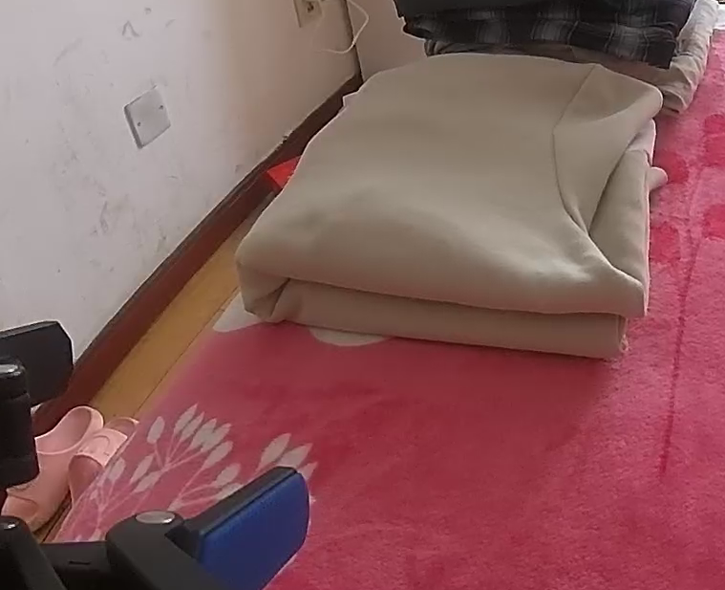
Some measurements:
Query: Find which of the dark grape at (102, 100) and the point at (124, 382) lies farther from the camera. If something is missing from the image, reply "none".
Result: none
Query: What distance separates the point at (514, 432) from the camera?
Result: Roughly 35.1 cm.
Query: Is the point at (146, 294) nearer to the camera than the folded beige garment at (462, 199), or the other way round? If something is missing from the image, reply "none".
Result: The folded beige garment at (462, 199).
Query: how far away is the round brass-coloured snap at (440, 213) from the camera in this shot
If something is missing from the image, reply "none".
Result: none
